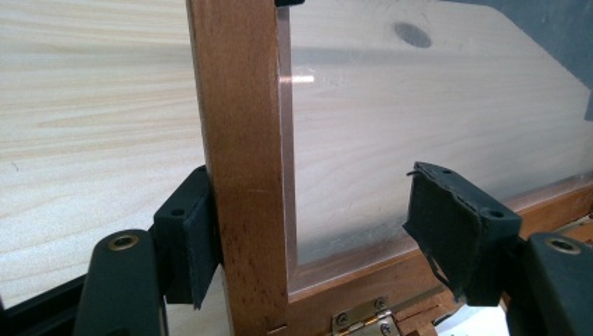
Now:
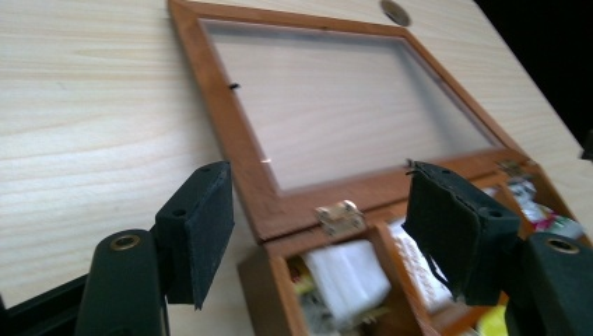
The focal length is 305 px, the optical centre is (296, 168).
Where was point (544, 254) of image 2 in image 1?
on the gripper
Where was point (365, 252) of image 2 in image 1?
out of view
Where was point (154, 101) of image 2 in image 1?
[127, 171]
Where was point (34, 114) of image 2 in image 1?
out of view
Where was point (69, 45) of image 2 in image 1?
[32, 118]
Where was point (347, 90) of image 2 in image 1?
[365, 128]
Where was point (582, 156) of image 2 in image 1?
out of view
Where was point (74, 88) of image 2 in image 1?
[30, 168]
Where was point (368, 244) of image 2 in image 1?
out of view
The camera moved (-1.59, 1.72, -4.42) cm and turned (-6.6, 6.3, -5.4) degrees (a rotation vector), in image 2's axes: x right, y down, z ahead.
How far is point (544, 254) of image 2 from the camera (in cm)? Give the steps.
In image 1: it moves with the camera, so can't triangulate
Depth by eye: about 5.8 cm
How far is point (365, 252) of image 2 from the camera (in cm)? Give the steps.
In image 1: out of view, so can't triangulate
Depth by eye: about 15.7 cm
